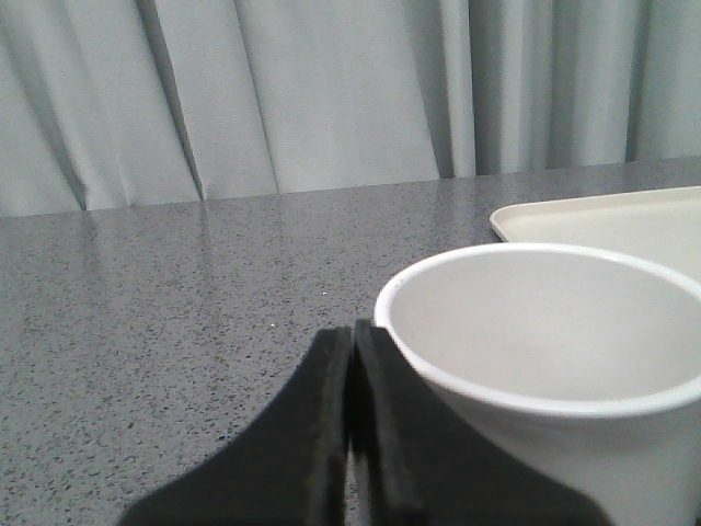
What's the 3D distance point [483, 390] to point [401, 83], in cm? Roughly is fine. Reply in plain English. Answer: Around 50 cm.
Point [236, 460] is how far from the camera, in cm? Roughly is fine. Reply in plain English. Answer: Point [236, 460] sits about 7 cm away.
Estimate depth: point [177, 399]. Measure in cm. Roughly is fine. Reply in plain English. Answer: I'd say 27 cm.
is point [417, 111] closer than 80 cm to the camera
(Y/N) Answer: Y
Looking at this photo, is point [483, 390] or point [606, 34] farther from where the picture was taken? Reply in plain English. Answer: The more distant is point [606, 34].
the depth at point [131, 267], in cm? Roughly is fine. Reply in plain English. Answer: Somewhere near 45 cm.
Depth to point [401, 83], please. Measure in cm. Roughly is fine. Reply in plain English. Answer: That's 58 cm.
